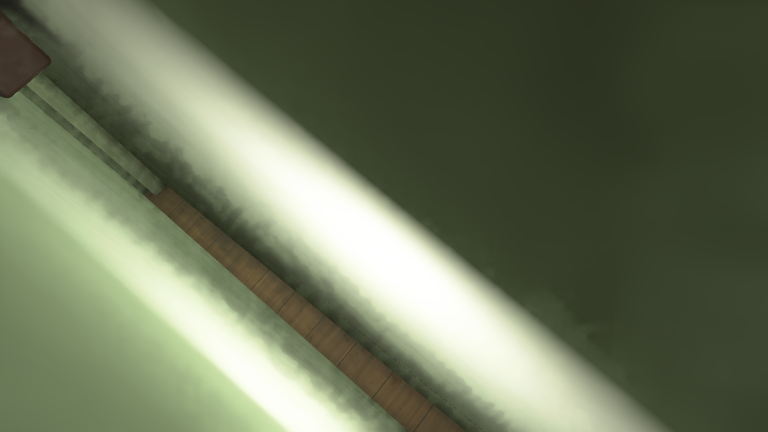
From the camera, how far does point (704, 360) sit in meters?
0.197

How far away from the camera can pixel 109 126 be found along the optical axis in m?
2.256

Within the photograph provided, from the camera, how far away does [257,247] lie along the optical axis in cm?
181.3

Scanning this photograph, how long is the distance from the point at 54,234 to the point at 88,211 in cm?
26.5

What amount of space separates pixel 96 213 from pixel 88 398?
527 millimetres

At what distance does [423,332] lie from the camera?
65.8cm

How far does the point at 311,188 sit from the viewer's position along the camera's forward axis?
433 millimetres

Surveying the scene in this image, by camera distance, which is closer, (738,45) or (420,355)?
(738,45)

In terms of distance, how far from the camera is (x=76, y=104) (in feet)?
9.581

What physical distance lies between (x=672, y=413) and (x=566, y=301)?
9.1 centimetres

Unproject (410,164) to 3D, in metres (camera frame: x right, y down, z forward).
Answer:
(0.012, -0.024, 0.242)

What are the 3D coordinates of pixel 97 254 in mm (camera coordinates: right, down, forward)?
(-225, 30, 403)

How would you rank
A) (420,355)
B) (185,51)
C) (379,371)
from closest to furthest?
1. (185,51)
2. (420,355)
3. (379,371)

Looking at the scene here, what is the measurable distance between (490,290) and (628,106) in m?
0.206

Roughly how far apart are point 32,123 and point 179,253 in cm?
50.5

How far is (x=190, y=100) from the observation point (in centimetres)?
49.0

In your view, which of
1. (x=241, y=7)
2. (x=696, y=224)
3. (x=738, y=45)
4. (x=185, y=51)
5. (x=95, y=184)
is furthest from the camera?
(x=95, y=184)

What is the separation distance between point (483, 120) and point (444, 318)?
34.4cm

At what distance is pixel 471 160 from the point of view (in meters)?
0.197

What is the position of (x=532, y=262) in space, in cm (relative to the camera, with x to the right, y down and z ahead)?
(6.8, 2.1, 23.5)

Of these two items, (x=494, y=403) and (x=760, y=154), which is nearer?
(x=760, y=154)

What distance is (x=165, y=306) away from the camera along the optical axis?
428mm
